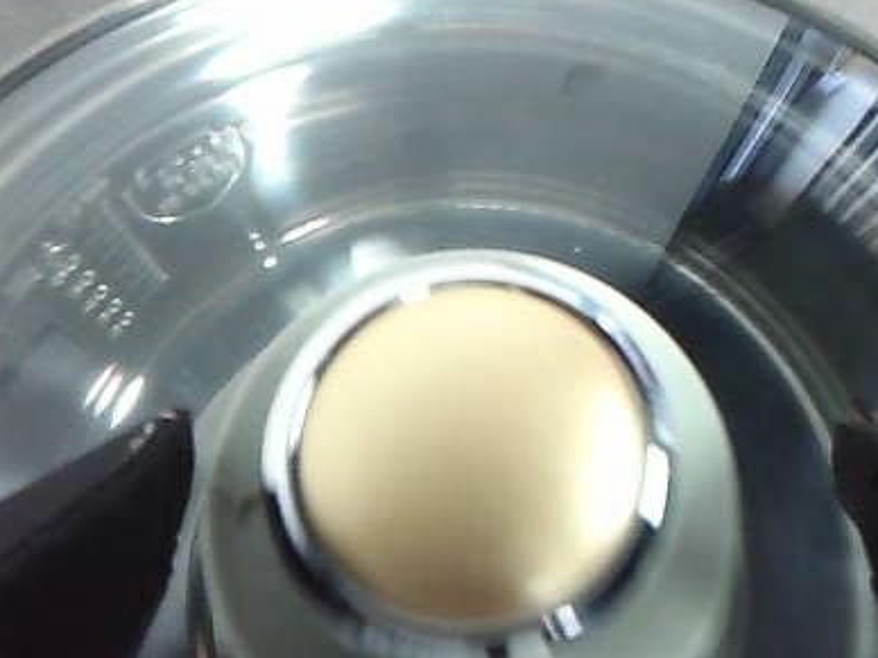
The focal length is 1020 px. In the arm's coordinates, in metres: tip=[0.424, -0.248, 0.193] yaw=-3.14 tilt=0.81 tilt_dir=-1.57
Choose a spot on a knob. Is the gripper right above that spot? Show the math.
Knob: pixel (483, 453)
Going straight down, the gripper lands at: (518, 437)
Offset right in the picture ≈ -0.005 m
Offset up in the picture ≈ -0.004 m
Picture right, in the arm's axes = (cos(yaw), sin(yaw)) = (cos(-3.14), sin(-3.14)) = (-1.000, -0.002)
Picture up, in the arm's axes = (-sin(yaw), cos(yaw)) = (0.002, -1.000)
Move = offset right · picture right + offset up · picture up = -0.005 · (-1.000, -0.002) + (-0.004) · (0.002, -1.000) = (0.005, 0.004) m
Goal = tip + move = (0.424, -0.248) + (0.005, 0.004) = (0.429, -0.244) m
Length of the move = √(0.005² + 0.004²) = 0.006 m
Lined up (within 0.02 m)? 0.006 < 0.02, so yes
